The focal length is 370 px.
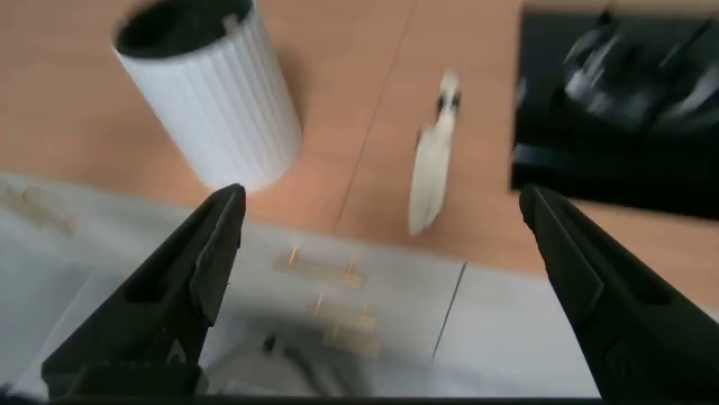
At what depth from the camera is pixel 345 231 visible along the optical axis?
0.409 meters

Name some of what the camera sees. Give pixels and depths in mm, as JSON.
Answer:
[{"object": "holder", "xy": [214, 96], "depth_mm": 355}, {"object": "knife", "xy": [433, 158], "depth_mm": 426}]

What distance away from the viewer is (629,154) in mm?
410

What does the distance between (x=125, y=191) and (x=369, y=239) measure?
1.092 ft

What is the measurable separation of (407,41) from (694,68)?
37.0 centimetres

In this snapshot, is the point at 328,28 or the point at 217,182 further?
the point at 328,28

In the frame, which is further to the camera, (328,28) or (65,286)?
(65,286)

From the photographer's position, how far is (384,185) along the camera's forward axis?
43.1cm

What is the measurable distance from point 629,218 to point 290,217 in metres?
0.364

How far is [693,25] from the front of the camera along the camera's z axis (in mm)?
478

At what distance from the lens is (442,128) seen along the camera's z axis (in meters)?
0.447

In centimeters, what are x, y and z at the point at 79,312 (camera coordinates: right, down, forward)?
(-97.5, 40.0, 126.4)

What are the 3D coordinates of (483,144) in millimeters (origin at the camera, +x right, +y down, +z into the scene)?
(153, -65, 442)

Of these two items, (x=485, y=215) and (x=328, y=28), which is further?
(x=328, y=28)

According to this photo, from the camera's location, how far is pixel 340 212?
16.54 inches

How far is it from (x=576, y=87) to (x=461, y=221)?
24.9 centimetres

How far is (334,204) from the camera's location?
0.427 metres

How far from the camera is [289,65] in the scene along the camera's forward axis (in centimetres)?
56.4
